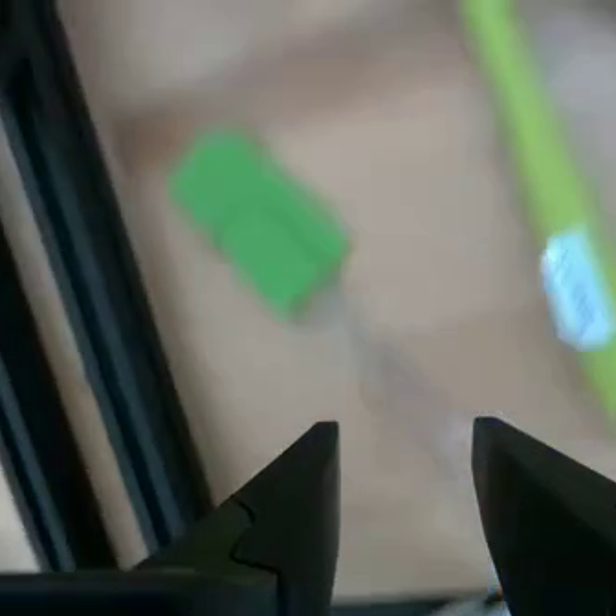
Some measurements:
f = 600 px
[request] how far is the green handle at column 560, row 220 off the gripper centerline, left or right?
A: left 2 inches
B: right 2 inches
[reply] B
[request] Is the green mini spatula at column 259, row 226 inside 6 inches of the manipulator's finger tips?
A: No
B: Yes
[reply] B
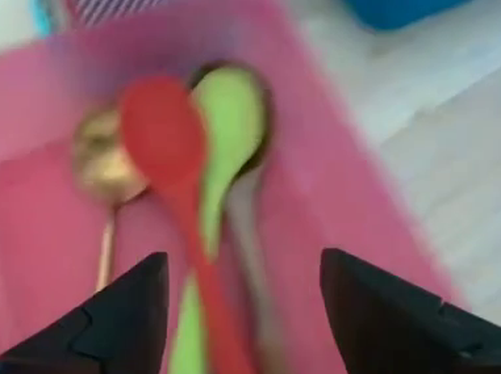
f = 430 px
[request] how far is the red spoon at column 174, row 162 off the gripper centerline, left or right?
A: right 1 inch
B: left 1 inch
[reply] B
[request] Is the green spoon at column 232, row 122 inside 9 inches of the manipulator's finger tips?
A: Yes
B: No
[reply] A
